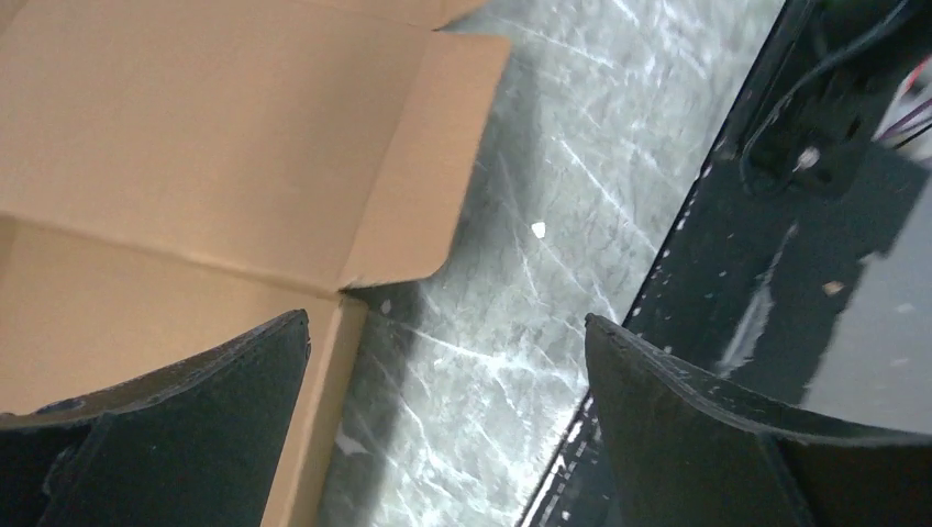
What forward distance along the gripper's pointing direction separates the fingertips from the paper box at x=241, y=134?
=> 141 millimeters.
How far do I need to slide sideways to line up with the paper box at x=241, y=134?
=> Left 120 millimeters.
